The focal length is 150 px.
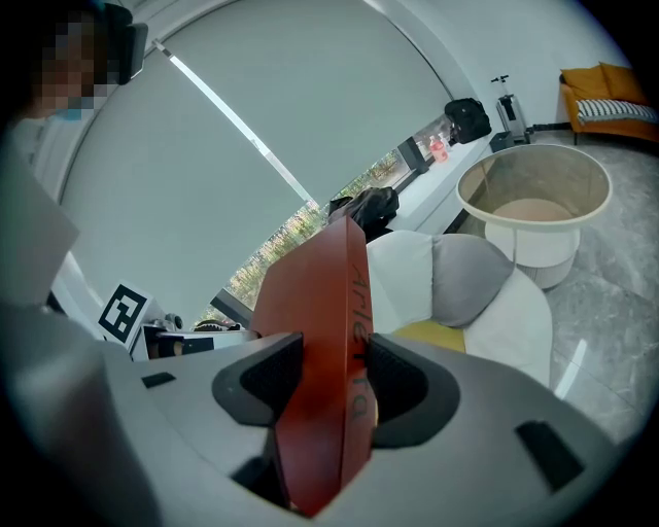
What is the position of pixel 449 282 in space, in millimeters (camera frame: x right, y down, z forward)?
(354, 73, 418)

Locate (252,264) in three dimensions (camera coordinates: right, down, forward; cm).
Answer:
(-53.8, 3.1, 94.5)

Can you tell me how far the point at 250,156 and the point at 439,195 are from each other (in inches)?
40.65

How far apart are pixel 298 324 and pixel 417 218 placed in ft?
2.74

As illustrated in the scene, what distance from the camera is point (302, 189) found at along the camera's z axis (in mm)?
752

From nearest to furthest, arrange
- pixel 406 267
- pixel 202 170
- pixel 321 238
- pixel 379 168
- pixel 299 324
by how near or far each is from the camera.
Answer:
pixel 299 324
pixel 321 238
pixel 406 267
pixel 202 170
pixel 379 168

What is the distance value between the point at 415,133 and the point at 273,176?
98.7cm

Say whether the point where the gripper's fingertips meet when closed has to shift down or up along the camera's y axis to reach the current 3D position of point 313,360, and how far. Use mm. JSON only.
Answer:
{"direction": "down", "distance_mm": 23}

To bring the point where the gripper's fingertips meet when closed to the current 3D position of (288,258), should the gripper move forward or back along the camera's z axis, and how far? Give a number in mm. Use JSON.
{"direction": "forward", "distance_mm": 74}

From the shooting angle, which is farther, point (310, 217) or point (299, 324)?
point (310, 217)

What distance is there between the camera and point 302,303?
13.4cm

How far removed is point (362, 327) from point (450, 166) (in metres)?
1.22

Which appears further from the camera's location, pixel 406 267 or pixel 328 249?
pixel 406 267

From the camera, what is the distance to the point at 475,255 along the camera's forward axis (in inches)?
14.36

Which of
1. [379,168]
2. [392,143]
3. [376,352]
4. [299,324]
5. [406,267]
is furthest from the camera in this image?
[379,168]

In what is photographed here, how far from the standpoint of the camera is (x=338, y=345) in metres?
0.10

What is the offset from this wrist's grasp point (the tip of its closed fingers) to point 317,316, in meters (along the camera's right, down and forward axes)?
(-0.007, -0.007, 0.013)

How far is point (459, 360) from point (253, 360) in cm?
10.3

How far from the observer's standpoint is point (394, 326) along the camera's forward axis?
1.851 feet

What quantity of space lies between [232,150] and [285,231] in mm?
545

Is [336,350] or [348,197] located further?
[348,197]

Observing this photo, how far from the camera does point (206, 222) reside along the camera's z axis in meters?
0.65

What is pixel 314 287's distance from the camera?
133 millimetres

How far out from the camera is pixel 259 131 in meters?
0.60

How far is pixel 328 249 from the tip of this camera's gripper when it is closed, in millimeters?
71

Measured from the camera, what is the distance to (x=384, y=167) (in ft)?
3.37

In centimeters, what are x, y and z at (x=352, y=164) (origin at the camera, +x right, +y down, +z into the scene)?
(9.6, -52.8, 78.3)
